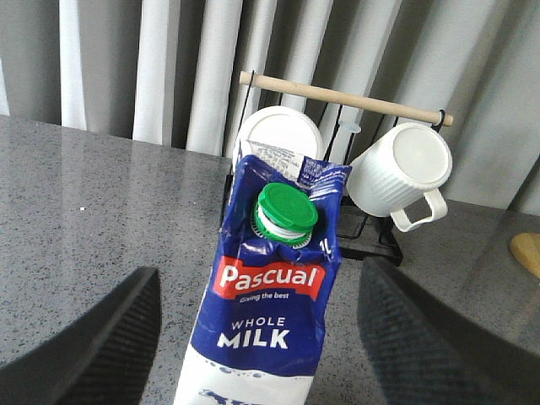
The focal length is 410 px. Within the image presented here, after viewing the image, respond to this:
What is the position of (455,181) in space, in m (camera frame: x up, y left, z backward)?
(0.004, -0.316, -0.713)

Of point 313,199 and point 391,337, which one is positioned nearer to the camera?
point 391,337

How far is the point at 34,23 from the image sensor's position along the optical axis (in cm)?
58.4

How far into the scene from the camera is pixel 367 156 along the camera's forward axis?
0.457m

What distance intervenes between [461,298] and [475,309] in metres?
0.018

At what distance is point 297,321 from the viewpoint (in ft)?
0.678

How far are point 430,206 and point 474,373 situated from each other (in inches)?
14.94

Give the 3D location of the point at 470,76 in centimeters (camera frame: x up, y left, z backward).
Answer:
(16.6, -30.9, -64.4)

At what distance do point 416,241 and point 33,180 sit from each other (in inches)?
19.46

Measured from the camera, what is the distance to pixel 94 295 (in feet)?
1.216

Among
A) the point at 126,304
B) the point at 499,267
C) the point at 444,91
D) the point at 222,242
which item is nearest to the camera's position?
the point at 126,304

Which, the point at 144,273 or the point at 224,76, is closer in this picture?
the point at 144,273

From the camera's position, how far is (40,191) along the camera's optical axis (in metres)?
0.483

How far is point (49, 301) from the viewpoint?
1.163 ft

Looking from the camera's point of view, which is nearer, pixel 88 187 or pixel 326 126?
pixel 88 187

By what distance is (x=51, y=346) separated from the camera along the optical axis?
0.074 meters

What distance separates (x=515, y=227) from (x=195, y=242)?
52.2cm

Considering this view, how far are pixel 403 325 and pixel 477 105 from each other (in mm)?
667

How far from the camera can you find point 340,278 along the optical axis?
0.463m

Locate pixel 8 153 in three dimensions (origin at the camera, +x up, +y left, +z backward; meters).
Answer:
(0.039, 0.337, -0.535)

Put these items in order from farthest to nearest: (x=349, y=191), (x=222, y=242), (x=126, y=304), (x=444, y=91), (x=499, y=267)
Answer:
(x=444, y=91) → (x=499, y=267) → (x=349, y=191) → (x=222, y=242) → (x=126, y=304)

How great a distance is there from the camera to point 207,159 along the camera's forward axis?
64.1cm

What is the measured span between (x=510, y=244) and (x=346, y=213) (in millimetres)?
260
